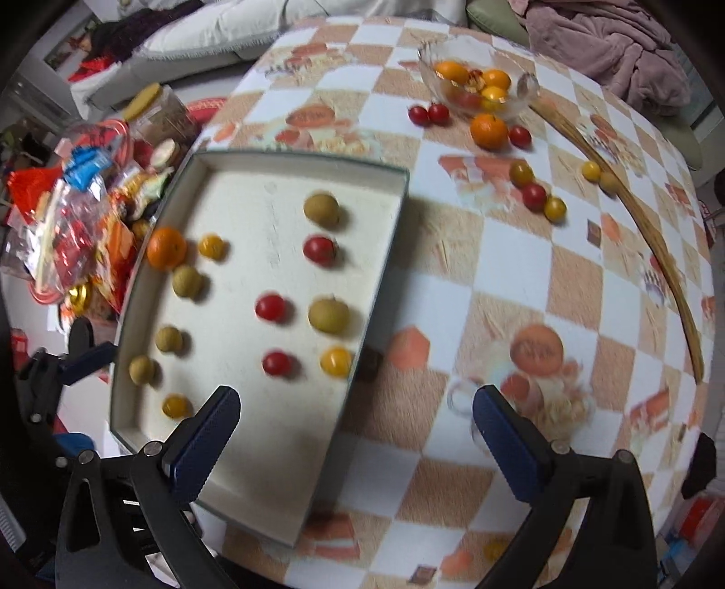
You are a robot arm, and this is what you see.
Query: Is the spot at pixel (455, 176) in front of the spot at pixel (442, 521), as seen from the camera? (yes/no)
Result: no
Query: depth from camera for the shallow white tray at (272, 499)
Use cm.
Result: 18.2 centimetres
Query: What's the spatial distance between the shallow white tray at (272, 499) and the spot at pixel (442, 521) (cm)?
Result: 13.9 centimetres
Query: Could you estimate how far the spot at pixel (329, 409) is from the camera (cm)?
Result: 18.9 centimetres
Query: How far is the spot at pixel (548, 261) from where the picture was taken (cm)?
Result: 18.9 centimetres
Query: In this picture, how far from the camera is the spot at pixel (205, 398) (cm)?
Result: 19.9 centimetres
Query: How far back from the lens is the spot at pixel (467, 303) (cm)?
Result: 19.2 centimetres
